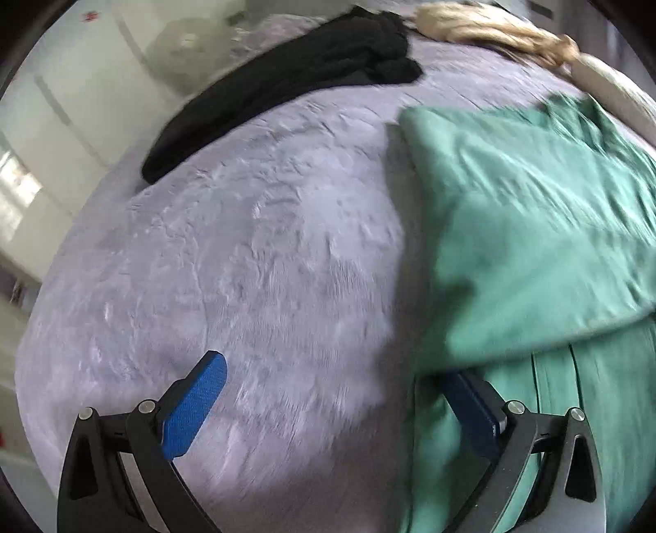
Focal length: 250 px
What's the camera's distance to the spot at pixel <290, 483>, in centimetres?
8.2 cm
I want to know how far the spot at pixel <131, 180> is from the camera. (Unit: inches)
10.5 in
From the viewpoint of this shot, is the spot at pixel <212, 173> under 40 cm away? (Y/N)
Y
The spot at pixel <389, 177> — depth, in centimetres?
13.8 cm
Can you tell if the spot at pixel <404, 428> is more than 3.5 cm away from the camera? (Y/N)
Y
